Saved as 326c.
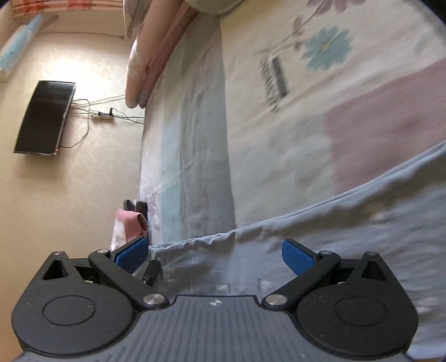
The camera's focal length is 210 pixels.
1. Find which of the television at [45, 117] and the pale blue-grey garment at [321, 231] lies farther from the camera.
The television.
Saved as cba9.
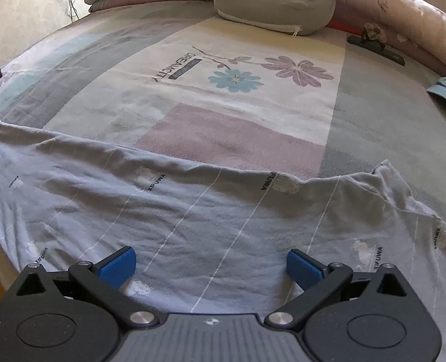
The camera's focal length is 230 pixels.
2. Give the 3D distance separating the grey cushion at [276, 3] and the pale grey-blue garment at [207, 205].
50.5 cm.
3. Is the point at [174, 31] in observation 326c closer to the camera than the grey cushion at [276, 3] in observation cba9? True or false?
False.
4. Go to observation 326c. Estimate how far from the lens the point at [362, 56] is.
13.7 cm.
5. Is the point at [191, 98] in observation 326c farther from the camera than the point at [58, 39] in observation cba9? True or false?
False.
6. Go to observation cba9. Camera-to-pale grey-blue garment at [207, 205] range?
17.3 cm.
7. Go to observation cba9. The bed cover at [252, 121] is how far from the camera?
24.3 cm.
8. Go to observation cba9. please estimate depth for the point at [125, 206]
17.4 cm.
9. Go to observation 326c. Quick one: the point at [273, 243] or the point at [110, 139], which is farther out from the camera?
The point at [110, 139].
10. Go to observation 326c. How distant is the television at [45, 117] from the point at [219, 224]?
177.5 cm.
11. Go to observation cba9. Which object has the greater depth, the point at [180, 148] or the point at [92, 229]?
The point at [180, 148].
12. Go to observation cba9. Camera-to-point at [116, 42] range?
43.6 cm.
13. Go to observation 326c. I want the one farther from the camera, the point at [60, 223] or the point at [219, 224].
The point at [60, 223].
